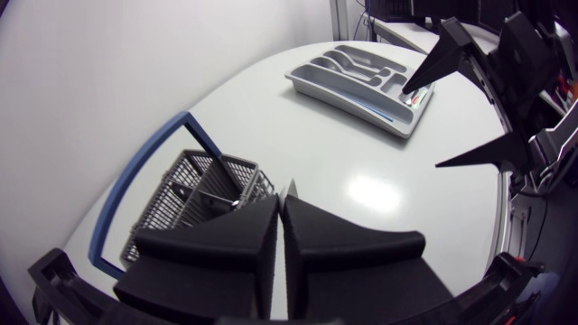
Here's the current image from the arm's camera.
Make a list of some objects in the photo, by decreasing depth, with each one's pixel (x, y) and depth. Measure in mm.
1. black monitor: [388, 11], 895 mm
2. gray cutlery tray: [368, 86], 452 mm
3. gray dishwasher cutlery basket: [196, 190], 263 mm

